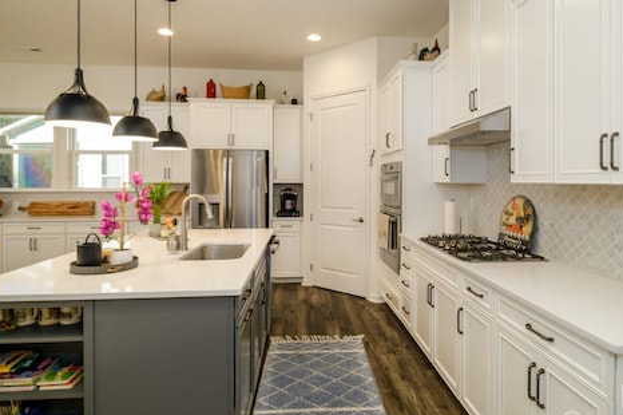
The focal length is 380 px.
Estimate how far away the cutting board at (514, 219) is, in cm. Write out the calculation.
Endpoints: (517, 195), (517, 248)
Real size ≈ 36.0 cm
Apparent size = 248 - 195 = 53 px
Distance from the camera = focal length * real size / apparent size = 380 * 36.0 / 53 = 258.1 cm
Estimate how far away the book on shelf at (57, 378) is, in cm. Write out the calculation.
Endpoints: (36, 383), (83, 374)
Real size ≈ 21.1 cm
Apparent size = sqrt((83 - 36)^2 + (383 - 374)^2) = 48 px
Distance from the camera = focal length * real size / apparent size = 380 * 21.1 / 48 = 167.0 cm
